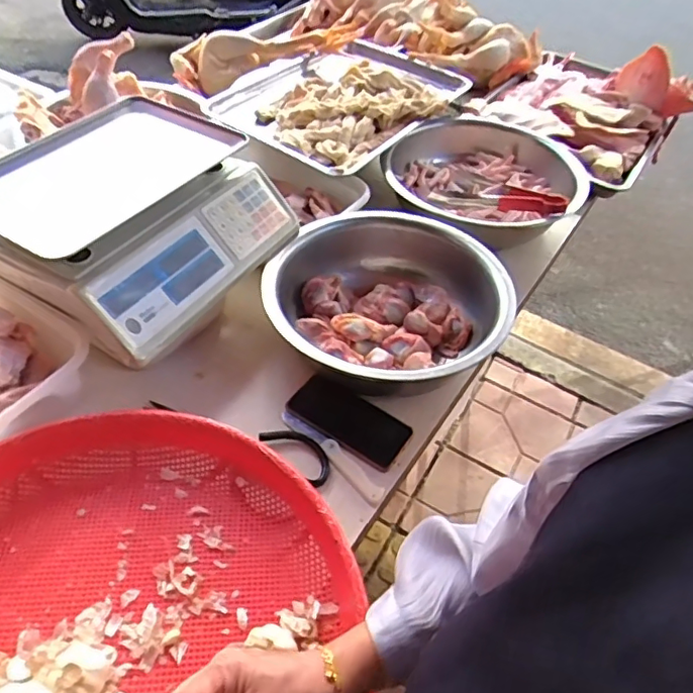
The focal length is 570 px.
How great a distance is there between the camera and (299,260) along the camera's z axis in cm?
89.2

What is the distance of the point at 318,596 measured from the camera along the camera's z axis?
0.58 metres

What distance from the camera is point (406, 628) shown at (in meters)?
0.41

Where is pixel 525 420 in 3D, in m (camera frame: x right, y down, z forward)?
(0.532, 0.220, 1.681)

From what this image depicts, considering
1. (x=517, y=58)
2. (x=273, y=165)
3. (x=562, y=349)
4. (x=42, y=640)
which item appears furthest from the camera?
(x=562, y=349)

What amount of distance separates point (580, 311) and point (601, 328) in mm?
100

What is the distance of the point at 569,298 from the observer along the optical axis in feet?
7.22

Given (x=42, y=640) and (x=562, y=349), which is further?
(x=562, y=349)

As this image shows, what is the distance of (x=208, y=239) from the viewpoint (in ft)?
2.45

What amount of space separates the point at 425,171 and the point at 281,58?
44.6cm

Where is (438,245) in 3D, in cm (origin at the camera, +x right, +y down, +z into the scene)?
(14.3, -15.5, 87.6)

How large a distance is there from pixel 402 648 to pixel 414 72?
1146mm

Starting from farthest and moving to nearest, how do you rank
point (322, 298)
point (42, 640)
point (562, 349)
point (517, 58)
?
point (562, 349) → point (517, 58) → point (322, 298) → point (42, 640)

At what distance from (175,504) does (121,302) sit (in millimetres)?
241

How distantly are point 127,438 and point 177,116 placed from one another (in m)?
0.47

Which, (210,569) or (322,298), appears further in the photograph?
(322,298)

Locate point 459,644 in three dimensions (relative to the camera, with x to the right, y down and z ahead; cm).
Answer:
(5.7, 14.9, 28.5)

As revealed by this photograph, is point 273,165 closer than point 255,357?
No

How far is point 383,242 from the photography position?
901 mm

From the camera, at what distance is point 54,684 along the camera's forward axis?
49.6 centimetres

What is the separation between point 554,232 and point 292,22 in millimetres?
1058

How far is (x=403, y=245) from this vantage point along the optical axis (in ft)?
2.95

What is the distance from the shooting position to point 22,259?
0.66 m
